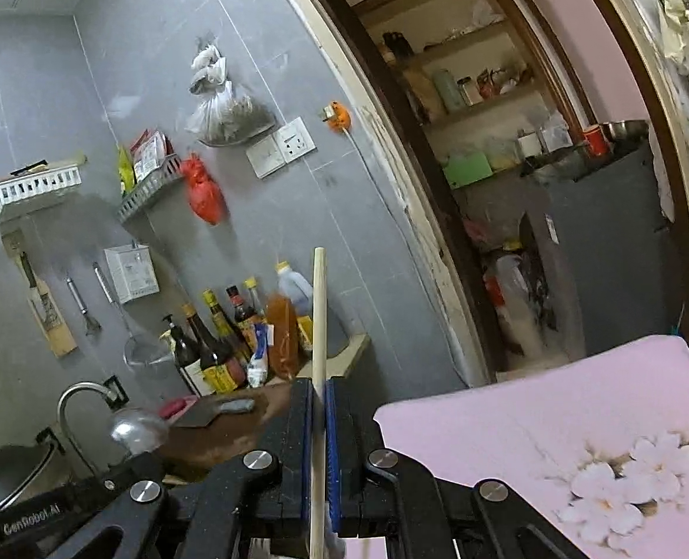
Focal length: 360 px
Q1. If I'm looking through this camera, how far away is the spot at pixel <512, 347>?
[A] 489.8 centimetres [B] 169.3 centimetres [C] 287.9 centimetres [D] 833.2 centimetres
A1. B

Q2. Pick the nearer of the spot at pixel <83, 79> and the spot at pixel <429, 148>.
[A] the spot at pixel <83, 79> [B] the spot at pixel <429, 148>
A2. A

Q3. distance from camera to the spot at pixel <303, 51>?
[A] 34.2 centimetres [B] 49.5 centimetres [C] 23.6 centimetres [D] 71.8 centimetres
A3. D

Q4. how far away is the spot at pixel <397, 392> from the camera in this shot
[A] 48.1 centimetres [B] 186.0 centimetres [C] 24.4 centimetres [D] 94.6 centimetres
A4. D

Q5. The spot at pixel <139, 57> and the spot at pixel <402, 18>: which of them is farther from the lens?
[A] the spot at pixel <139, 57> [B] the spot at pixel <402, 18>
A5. B

